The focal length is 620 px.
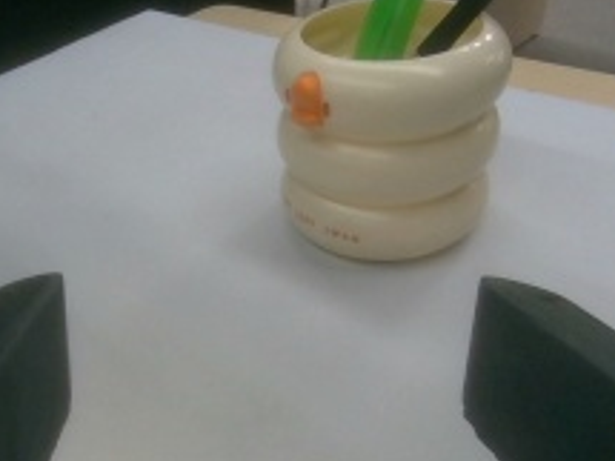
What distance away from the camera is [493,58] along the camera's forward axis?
0.269 m

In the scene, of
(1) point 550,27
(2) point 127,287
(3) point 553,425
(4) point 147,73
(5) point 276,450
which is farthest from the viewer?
(1) point 550,27

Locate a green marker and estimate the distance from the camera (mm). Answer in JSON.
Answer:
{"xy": [390, 18], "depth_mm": 300}

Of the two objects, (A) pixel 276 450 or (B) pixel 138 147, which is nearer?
(A) pixel 276 450

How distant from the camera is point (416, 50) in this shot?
1.050 ft

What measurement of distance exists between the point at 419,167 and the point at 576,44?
86.38 inches

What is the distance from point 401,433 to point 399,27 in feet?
0.593

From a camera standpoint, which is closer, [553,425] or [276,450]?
[553,425]

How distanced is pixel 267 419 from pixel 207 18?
21.23 inches

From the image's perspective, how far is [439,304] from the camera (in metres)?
0.288

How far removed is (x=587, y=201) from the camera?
34.8 centimetres

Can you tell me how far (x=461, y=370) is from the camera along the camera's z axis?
25.7cm

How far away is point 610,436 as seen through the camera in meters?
0.075

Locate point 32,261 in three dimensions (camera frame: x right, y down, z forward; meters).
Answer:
(-0.149, 0.017, 0.320)

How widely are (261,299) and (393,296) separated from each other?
0.060 metres

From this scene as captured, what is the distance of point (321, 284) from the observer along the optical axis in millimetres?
302

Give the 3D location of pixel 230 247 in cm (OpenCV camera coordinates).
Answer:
(-4.2, 0.9, 32.7)

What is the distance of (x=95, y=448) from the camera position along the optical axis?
0.227 meters
